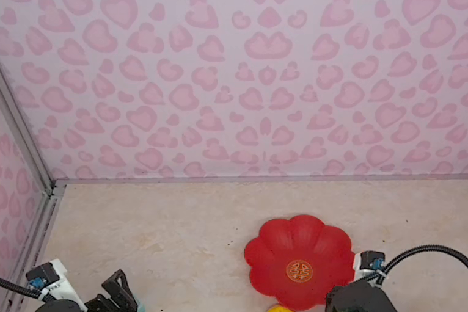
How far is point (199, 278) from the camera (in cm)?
104.3
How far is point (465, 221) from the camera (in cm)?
114.1
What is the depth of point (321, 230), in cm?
107.4
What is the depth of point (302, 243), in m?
1.084
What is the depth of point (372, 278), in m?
0.685
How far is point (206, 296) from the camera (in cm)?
101.3
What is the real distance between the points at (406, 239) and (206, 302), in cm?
50.8
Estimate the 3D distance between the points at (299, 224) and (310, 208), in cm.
12.0
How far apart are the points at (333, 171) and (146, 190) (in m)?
0.512
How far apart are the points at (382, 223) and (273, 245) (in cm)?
29.3
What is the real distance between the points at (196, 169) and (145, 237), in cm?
25.2
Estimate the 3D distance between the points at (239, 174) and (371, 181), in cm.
35.8
